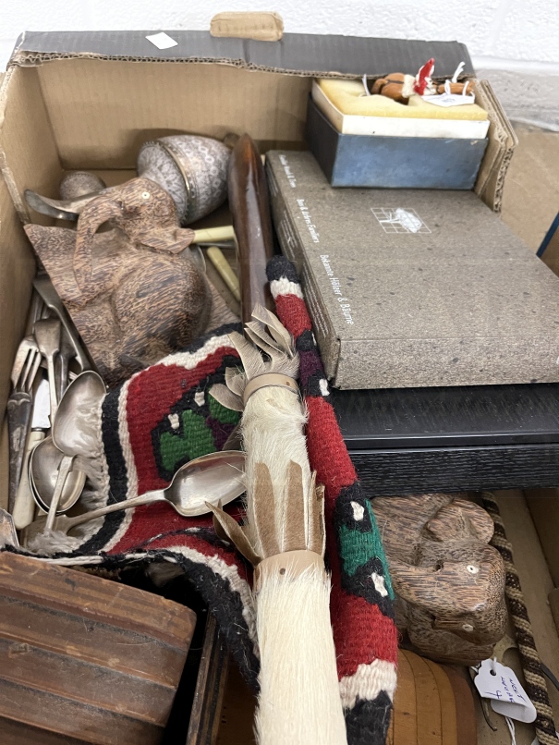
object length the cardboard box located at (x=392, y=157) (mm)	157
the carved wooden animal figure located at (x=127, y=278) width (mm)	144
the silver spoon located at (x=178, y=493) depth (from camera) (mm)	501
